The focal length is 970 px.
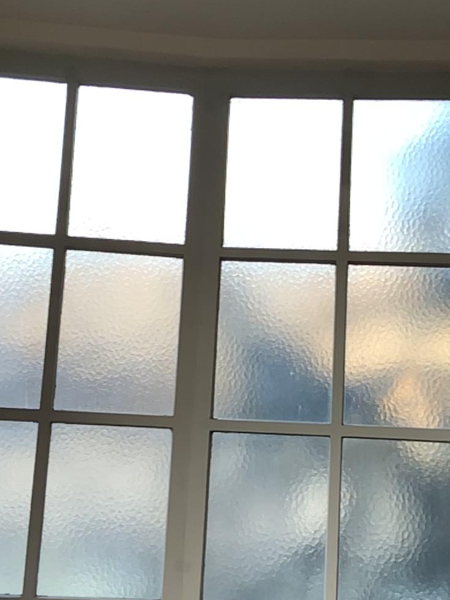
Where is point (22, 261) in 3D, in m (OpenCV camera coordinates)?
(-0.81, -0.15, 3.93)

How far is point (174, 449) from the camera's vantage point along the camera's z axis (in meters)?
3.80

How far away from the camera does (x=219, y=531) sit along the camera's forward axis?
3.72 meters

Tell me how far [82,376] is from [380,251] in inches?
50.2

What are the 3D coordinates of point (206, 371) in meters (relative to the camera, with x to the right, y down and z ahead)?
(-0.07, 0.28, 3.86)

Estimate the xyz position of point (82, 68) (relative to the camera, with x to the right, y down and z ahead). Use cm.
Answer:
(-58, -94, 403)

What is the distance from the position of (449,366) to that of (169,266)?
1183 millimetres

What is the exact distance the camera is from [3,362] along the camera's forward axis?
3.84m

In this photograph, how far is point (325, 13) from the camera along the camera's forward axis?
364cm

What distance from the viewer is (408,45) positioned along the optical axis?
3.82m

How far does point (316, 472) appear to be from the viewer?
12.2 feet

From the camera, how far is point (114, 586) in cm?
367

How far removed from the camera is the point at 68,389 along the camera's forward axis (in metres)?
3.83

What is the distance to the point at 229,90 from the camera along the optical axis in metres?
4.04
